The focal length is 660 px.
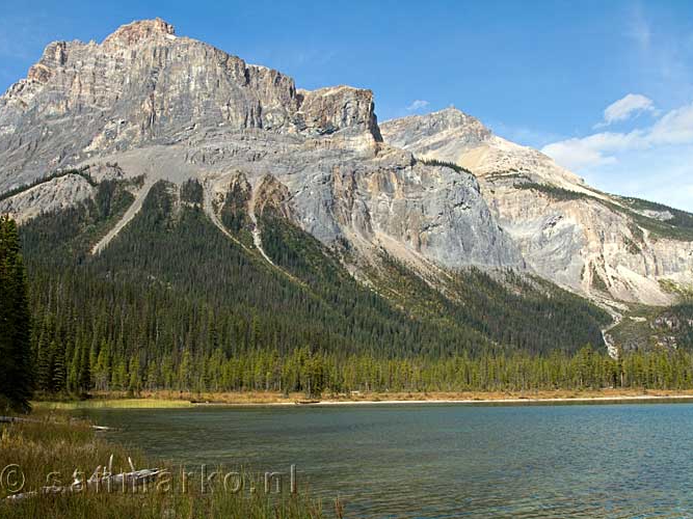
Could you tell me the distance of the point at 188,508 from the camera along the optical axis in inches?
764

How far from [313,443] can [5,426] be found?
28.3 metres

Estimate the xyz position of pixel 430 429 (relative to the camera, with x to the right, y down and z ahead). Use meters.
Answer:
(9.78, 19.78, 77.59)

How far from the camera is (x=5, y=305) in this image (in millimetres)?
60577

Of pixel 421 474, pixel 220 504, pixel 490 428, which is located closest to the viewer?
pixel 220 504

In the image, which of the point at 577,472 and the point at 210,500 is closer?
the point at 210,500

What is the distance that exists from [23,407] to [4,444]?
3576 cm

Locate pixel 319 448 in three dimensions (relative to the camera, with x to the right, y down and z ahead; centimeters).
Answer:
(-225, 1573, 5502)

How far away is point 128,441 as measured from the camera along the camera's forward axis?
51.1 metres

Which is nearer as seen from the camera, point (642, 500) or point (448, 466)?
point (642, 500)

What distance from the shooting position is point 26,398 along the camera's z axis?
2669 inches

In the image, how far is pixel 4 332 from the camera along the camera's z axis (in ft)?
195

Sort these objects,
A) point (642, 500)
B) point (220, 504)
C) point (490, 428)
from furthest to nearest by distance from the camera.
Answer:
point (490, 428)
point (642, 500)
point (220, 504)

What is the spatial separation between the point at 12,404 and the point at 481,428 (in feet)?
165

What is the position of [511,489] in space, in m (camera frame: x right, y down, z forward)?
(9.08, 12.66, 36.78)

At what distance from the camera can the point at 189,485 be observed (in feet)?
79.9

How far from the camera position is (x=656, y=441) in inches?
2443

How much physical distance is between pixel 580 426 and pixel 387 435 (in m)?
26.7

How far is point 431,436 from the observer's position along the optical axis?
68.1m

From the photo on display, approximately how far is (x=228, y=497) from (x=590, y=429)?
213 ft

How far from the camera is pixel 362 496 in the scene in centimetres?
3363

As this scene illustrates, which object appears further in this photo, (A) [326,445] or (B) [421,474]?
(A) [326,445]

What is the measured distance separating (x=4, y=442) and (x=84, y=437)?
1207 cm
